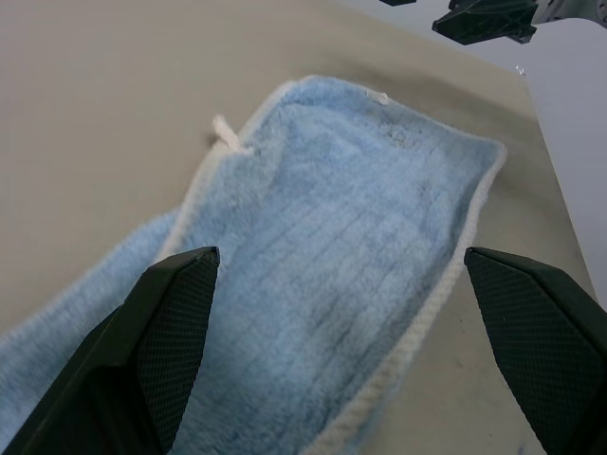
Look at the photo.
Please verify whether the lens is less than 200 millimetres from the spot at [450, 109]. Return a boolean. False
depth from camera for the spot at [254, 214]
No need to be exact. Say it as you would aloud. One hundred fifty-nine millimetres.
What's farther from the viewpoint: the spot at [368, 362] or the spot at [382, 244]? The spot at [382, 244].
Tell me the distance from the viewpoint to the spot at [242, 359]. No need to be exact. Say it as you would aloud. One hundred eighteen millimetres.
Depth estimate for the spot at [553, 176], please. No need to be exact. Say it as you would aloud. Two hundred sixty-eight millimetres.
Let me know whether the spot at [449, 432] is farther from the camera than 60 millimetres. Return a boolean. True
